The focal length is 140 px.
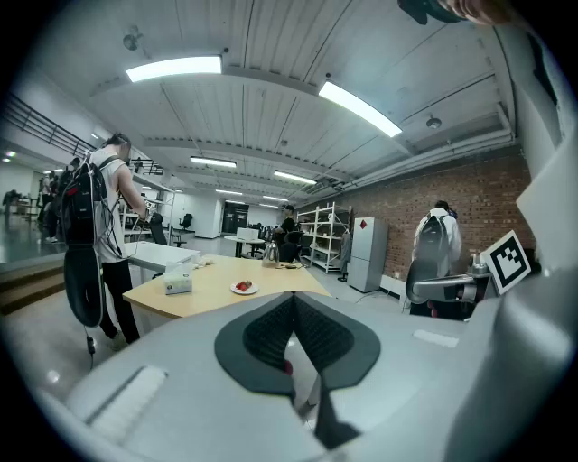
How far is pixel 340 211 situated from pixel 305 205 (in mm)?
2105

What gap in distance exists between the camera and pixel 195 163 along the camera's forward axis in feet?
11.95

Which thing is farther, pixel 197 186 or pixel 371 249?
pixel 197 186

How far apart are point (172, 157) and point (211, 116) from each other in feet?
8.32

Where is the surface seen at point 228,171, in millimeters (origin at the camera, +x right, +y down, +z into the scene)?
(-2139, -1926, 4300)

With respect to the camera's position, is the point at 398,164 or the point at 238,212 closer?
the point at 398,164

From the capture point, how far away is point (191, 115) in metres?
1.65

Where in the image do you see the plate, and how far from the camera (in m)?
(243, 289), 0.643 m

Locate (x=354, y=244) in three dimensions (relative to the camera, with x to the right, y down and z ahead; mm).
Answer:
(1347, 355, 2720)

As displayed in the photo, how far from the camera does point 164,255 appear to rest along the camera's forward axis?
2.862 ft

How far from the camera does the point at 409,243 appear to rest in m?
2.09

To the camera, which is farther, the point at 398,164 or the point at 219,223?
the point at 219,223

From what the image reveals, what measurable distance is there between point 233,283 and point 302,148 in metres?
2.90

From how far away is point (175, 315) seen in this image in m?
0.35

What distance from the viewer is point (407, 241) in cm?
213.0

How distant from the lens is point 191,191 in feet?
16.20

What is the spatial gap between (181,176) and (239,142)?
139.16 inches

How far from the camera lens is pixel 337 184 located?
3.93m
